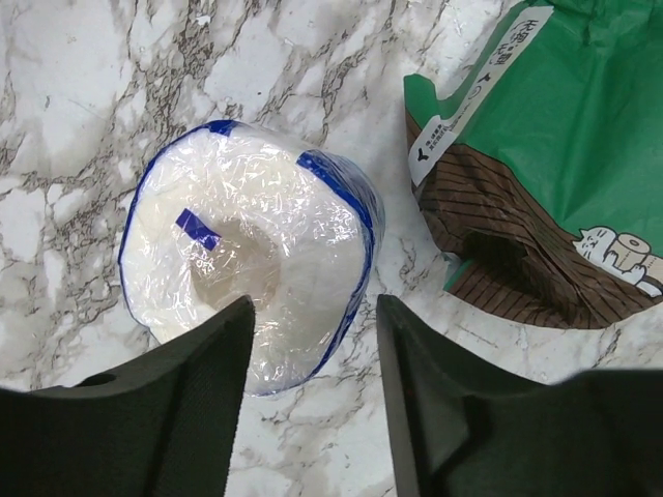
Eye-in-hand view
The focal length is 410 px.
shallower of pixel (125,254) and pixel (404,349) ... Pixel (404,349)
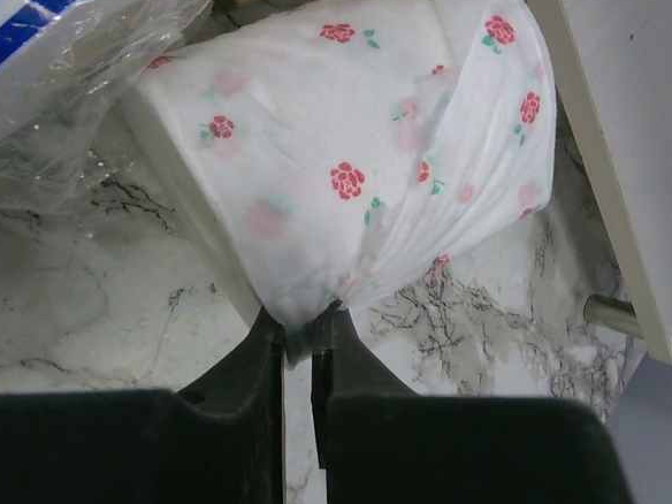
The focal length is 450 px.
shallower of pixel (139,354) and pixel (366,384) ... Pixel (366,384)
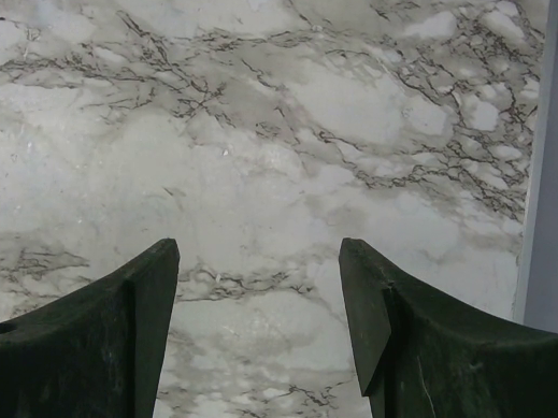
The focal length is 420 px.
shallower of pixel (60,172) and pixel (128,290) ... Pixel (128,290)
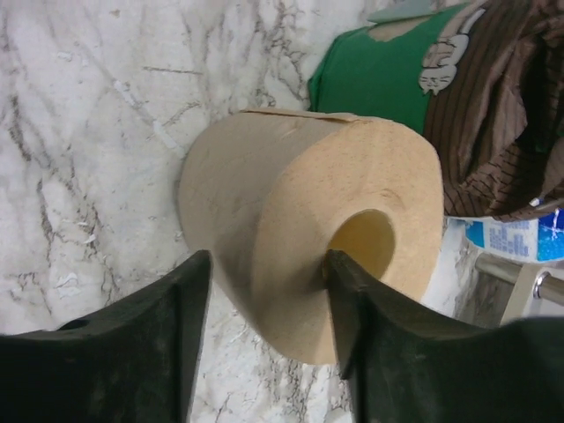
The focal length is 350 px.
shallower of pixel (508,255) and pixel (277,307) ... Pixel (277,307)
